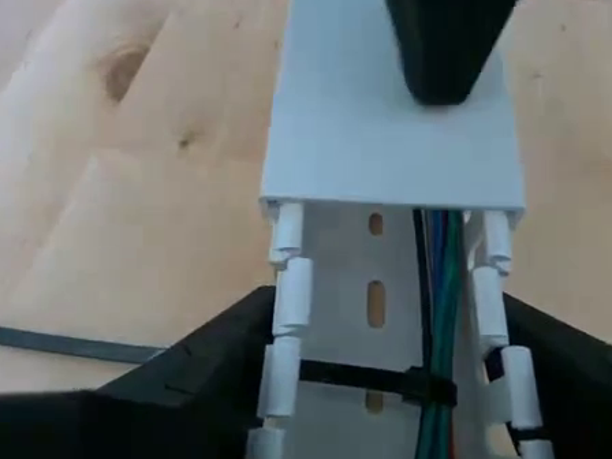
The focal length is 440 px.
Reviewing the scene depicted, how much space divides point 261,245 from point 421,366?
0.207 ft

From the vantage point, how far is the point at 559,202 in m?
0.149

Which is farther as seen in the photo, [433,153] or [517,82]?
[517,82]

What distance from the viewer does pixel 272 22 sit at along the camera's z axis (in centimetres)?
19.9

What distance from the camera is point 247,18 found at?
0.200 m

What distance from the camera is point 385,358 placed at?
0.121m

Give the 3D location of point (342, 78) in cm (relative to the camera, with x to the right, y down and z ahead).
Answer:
(0.9, -3.5, 10.4)

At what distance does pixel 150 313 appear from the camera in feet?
0.459

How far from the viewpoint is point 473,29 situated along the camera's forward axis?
88 millimetres

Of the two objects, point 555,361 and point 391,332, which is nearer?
point 555,361

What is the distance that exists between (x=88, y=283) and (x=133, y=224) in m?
0.023

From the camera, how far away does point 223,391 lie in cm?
6.9

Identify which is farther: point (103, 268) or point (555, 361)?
point (103, 268)

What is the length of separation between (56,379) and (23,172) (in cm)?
7.6

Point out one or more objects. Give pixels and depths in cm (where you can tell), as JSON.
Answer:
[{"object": "cables", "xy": [437, 313]}, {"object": "flat white cover", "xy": [394, 122], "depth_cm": 9.8}, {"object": "black ziptie", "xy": [366, 385], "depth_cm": 11.8}]

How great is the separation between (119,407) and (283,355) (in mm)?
40

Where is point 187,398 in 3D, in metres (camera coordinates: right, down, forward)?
(-0.015, 0.022, 0.059)

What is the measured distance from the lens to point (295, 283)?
0.086m
